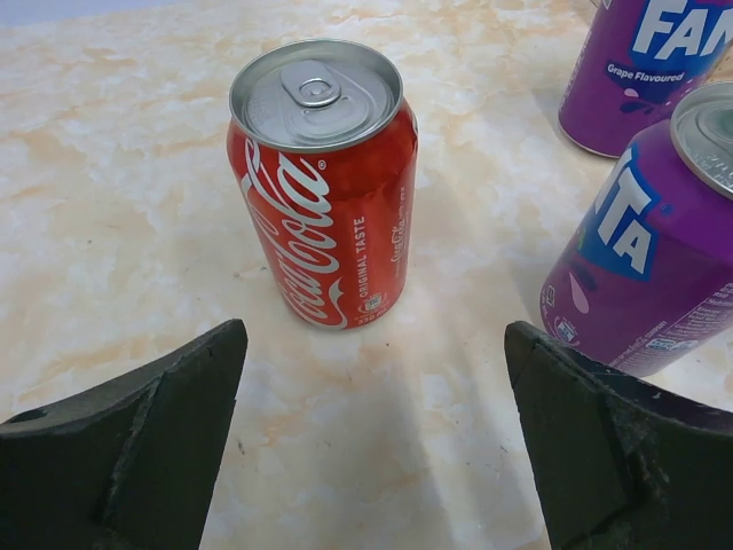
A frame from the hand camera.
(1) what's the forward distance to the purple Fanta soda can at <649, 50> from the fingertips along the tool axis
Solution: ~14.2 centimeters
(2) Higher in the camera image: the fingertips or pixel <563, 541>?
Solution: the fingertips
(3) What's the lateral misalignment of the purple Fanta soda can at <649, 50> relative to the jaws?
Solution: right: 13.2 centimeters
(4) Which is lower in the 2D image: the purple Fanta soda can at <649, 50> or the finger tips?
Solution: the finger tips
